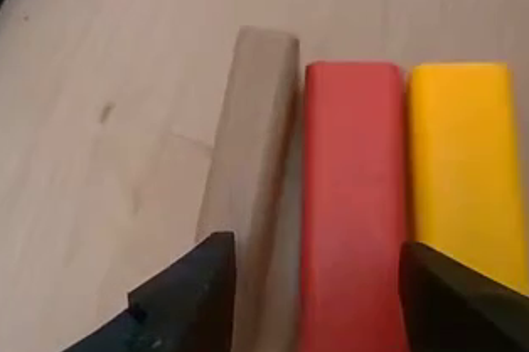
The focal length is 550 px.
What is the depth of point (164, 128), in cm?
14.2
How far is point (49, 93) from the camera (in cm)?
14.7
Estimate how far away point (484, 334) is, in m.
0.073
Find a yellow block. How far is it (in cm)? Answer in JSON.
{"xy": [464, 130], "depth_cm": 12.1}
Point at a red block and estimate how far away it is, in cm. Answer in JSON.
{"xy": [354, 349], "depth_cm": 10.8}
